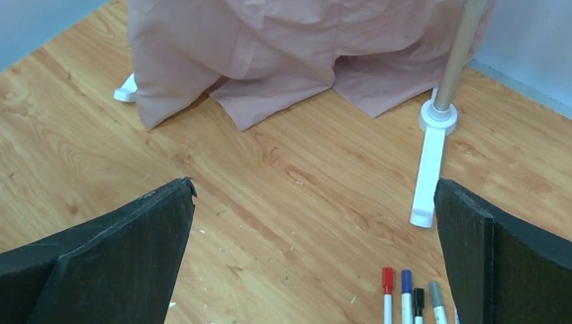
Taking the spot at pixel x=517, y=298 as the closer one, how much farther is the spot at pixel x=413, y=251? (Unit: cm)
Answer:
48.2 centimeters.
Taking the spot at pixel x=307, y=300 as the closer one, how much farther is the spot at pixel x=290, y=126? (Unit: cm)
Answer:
13.1 centimeters.
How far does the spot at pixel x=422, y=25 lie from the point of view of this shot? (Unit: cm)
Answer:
55.4 centimeters.
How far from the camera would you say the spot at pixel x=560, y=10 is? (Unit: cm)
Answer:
54.7 centimeters.
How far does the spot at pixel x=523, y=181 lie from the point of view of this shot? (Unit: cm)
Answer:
58.9 centimeters.
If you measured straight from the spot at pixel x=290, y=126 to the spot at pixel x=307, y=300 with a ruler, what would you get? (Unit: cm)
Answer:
26.8 centimeters.
